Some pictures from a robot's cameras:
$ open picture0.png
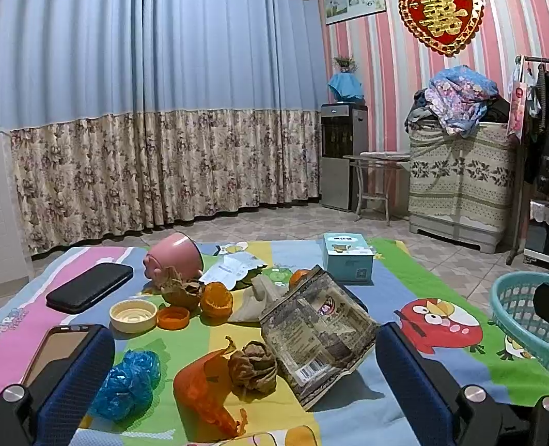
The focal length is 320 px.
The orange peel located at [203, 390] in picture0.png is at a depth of 8.0 in.
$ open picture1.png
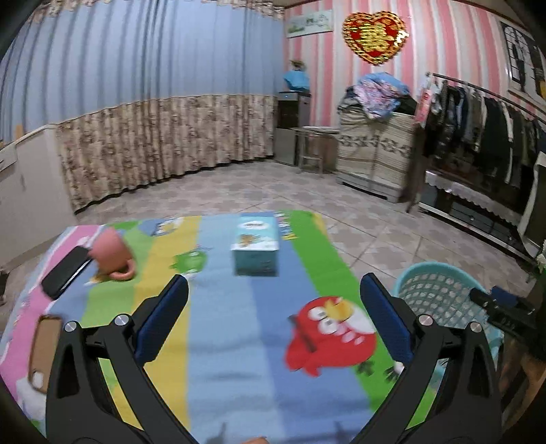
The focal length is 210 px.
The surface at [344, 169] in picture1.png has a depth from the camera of 82.7 in.
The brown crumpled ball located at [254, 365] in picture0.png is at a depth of 10.1 in.
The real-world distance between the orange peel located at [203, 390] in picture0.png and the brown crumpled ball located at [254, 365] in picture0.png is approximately 2.5 in.
